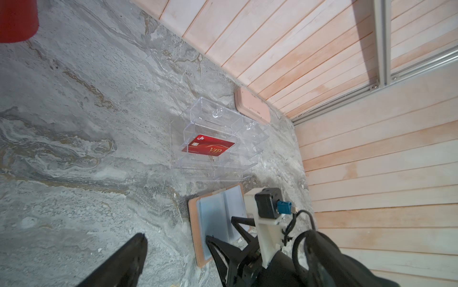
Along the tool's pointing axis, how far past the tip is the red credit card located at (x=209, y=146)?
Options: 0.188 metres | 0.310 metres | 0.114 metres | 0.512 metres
0.188 metres

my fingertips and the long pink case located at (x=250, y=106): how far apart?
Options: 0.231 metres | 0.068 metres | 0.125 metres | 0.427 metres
0.427 metres

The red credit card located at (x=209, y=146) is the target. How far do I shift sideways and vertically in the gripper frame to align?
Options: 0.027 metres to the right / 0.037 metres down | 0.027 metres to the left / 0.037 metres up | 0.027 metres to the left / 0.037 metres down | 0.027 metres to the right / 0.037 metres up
0.027 metres to the left / 0.037 metres down

